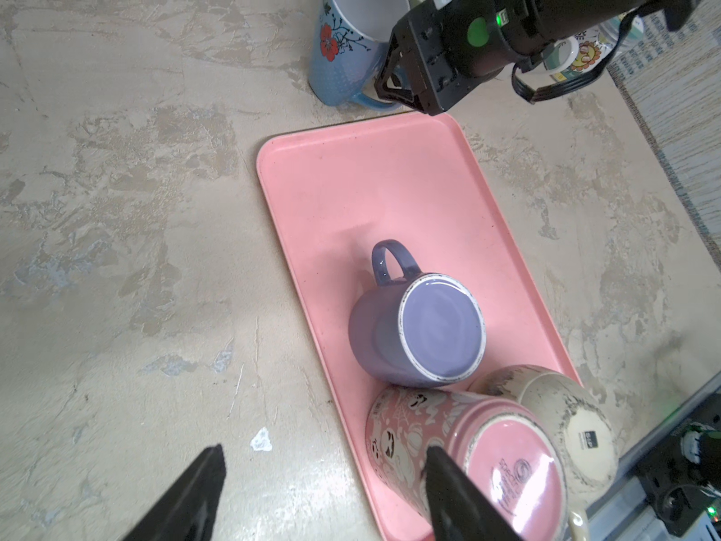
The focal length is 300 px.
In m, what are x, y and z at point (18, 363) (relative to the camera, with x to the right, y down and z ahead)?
(-0.252, 0.065, 0.195)

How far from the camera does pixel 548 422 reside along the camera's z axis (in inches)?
9.78

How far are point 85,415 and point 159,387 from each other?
5.0 centimetres

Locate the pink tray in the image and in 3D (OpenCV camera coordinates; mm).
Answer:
[377,187], at (17, -88, 345)

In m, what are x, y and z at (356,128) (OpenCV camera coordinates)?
(-0.007, -0.153, 0.345)

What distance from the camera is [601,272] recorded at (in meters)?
0.452

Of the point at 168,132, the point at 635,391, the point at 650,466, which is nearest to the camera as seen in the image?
the point at 168,132

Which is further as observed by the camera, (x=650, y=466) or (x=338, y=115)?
(x=650, y=466)

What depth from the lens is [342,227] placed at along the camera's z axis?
317 millimetres

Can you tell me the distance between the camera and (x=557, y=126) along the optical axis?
19.57 inches

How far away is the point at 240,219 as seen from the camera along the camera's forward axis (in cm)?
28.0

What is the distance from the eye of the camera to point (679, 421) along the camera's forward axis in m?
0.434

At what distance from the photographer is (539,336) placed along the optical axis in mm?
380

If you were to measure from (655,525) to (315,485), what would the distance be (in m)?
0.388

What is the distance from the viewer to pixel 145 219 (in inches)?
9.78

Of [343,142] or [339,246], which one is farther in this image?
[343,142]

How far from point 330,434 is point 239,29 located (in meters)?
0.417
